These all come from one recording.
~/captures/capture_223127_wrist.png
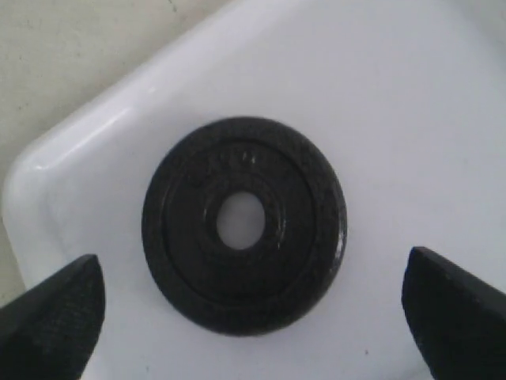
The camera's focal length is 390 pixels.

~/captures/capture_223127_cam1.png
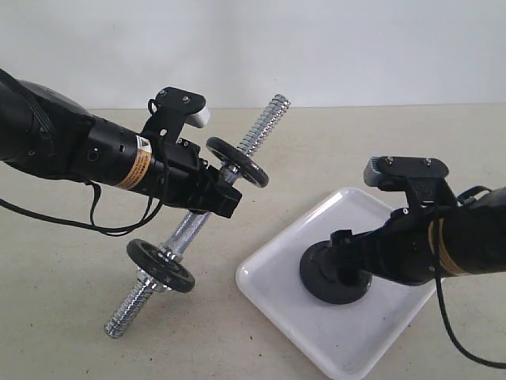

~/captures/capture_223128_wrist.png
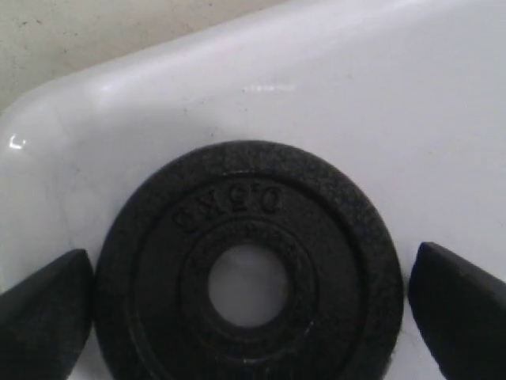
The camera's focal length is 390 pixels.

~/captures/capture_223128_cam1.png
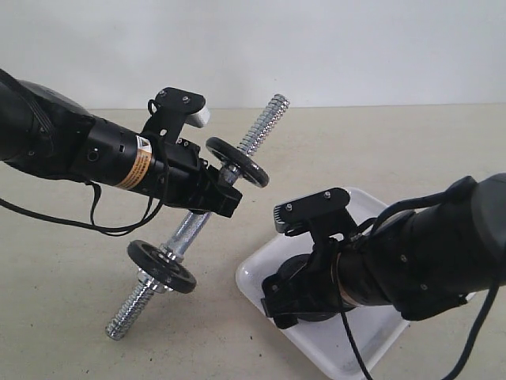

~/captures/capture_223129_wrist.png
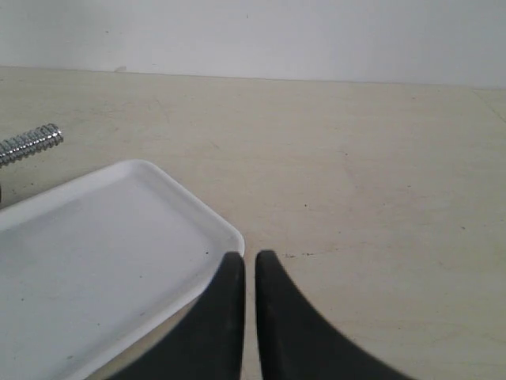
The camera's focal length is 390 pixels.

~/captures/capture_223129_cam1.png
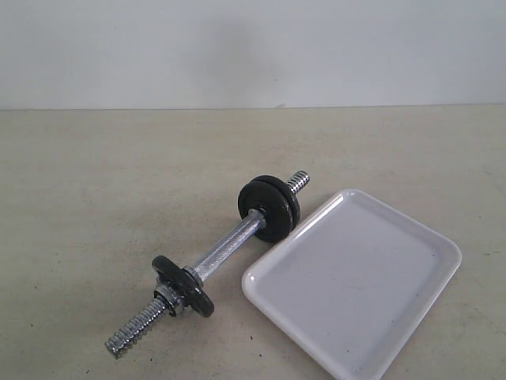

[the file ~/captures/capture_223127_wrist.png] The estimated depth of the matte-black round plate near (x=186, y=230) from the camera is 6.8 in.
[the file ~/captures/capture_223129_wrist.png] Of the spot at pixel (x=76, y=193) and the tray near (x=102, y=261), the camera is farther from the spot at pixel (x=76, y=193).
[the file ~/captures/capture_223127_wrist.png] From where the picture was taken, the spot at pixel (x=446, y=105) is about 6.9 in away.
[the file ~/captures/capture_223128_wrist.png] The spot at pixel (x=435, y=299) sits 4.2 in from the camera.
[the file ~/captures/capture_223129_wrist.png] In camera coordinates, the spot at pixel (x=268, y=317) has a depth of 3.2 in.
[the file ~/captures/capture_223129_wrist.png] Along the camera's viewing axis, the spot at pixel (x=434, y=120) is 23.8 in out.
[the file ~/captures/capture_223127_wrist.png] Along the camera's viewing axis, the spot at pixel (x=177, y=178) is 7.0 in out.
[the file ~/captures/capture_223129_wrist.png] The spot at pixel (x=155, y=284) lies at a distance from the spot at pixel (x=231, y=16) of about 18.3 in.
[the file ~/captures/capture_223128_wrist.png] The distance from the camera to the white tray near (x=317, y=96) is 5.1 in.
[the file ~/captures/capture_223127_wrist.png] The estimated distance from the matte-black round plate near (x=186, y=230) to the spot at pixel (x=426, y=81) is 5.0 in.
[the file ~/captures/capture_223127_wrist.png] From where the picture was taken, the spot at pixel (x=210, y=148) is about 6.9 in away.
